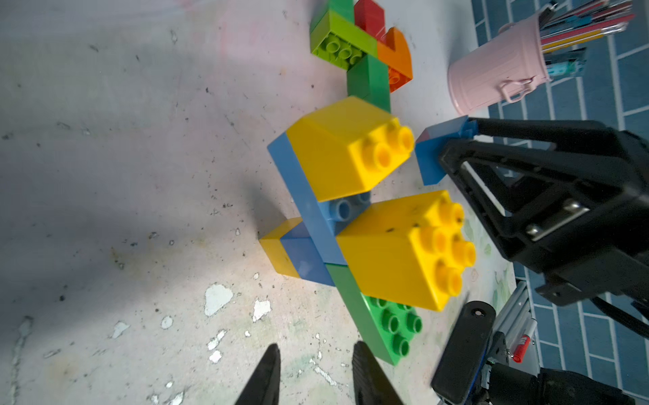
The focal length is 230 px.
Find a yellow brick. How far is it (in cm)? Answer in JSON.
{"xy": [350, 142], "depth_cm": 7.3}
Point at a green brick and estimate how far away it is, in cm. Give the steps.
Location: (341, 43)
Edge pixels: (315, 27), (362, 57)
Size in pixels = √((362 - 315)² + (57 - 27)²) = 56 px
Real size ≈ 5.4 cm
Distance from the camera = focal length · real size / size in pixels = 230 · 5.4 / 56 = 22.2 cm
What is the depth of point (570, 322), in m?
0.521
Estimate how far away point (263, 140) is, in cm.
19.2
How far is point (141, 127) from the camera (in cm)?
14.5
